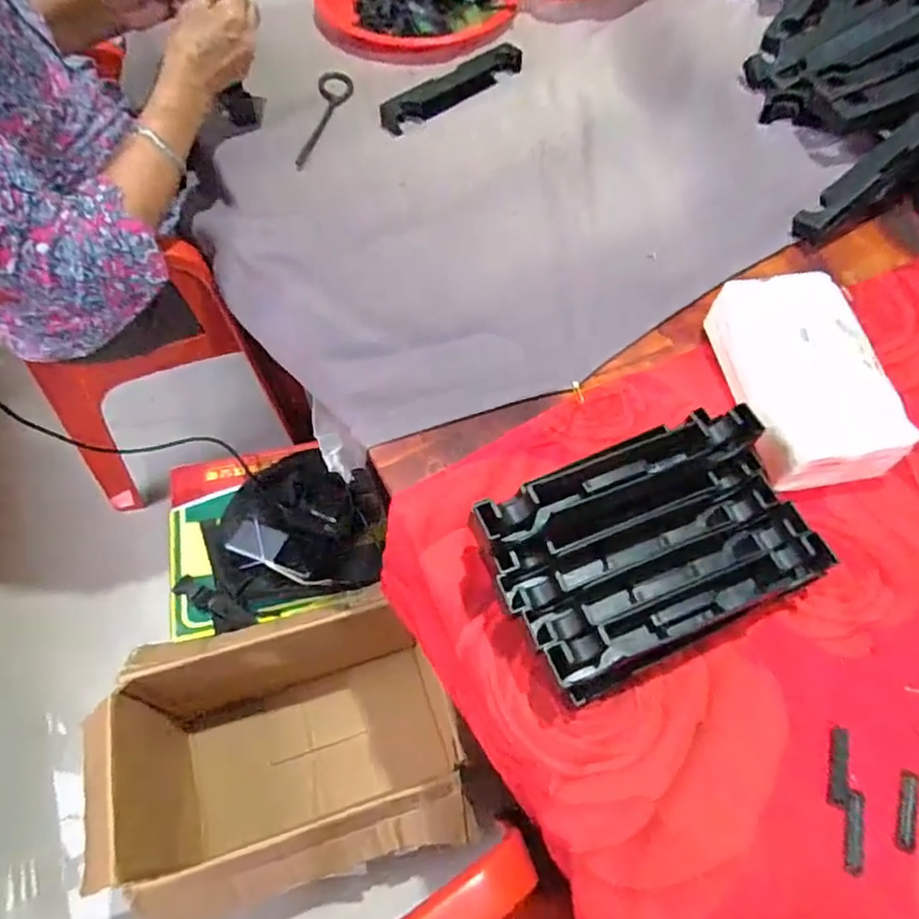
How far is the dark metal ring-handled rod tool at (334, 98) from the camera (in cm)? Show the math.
Opposite edges: (352, 80), (295, 166)
Actual size parallel to the image plane ~ 11.5 cm
Size in pixels = sqrt((352 - 295)**2 + (166 - 80)**2) = 103 px
Focal length ~ 620 px
Distance from the camera = focal length * actual size / size in pixels = 620 * 11.5 / 103 = 69.2 cm
